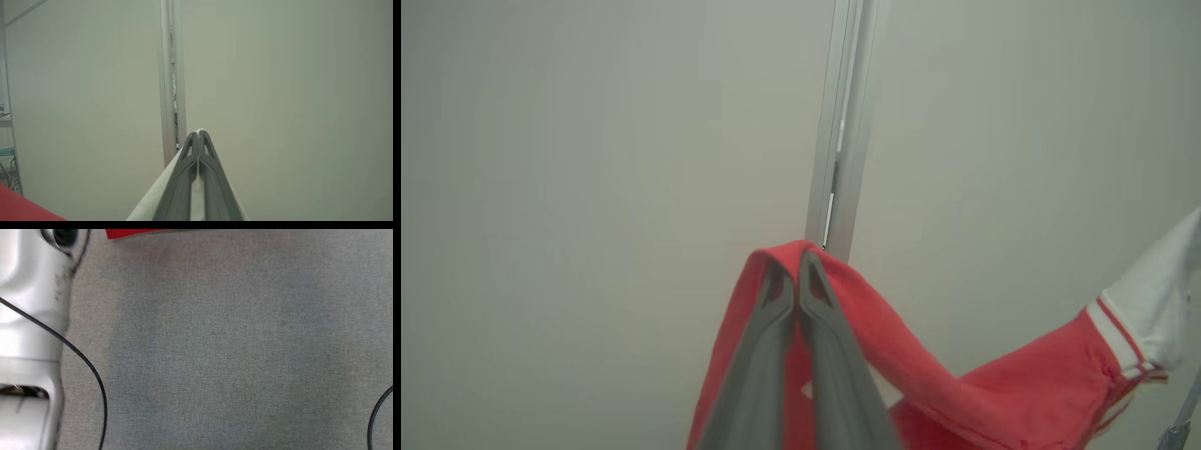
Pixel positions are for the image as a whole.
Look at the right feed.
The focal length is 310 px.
[request] Please report the distance between the lens and point x=743, y=175. A rough figure will do.
[reply] 0.41 meters.
[request] Please report the distance between the lens and point x=598, y=109. A rough figure will do.
[reply] 0.35 meters.
[request] Please report the distance between the lens and point x=669, y=79. A rough figure will do.
[reply] 0.36 meters.
[request] Please report the distance between the lens and point x=951, y=200. A rough figure will do.
[reply] 0.49 meters.
[request] Please report the distance between the lens and point x=566, y=305. A rough figure will do.
[reply] 0.38 meters.
[request] Please report the distance between the lens and point x=1099, y=156. A rough figure will do.
[reply] 0.53 meters.
